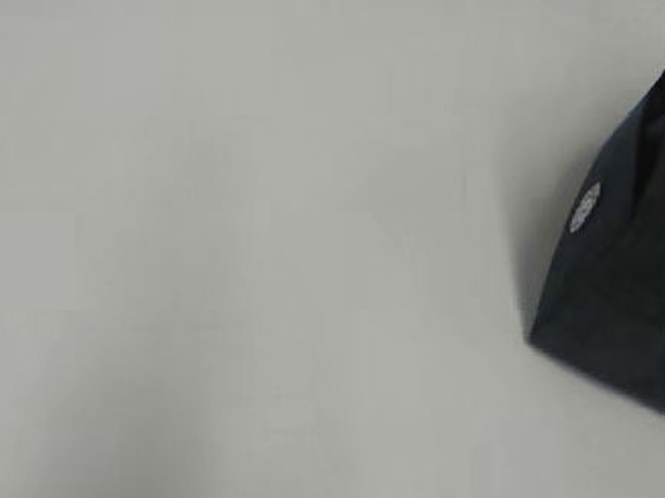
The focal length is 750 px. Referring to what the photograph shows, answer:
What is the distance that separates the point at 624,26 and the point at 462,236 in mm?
271

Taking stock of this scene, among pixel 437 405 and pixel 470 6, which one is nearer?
pixel 437 405

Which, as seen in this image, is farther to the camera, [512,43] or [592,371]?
[512,43]

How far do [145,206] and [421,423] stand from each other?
0.218m

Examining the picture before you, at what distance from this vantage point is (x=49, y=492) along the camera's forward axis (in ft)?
1.226

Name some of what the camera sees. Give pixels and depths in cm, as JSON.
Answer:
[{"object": "table", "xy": [216, 223], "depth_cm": 47.6}]

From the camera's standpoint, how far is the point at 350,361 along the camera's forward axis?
0.424 metres

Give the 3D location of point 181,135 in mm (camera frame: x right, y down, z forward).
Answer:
(-102, -77, 518)

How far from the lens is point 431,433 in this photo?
0.400m

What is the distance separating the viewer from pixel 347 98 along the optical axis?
0.549m

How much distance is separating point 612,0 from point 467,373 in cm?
38.9

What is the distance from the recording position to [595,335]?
1.290 feet

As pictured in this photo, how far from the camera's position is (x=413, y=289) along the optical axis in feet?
1.492

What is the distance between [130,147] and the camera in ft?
1.670

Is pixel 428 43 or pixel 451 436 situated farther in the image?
pixel 428 43

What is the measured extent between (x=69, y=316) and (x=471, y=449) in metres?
0.235

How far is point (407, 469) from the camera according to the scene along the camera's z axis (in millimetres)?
388

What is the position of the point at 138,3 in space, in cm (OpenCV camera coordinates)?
(-14.9, -18.9, 59.6)
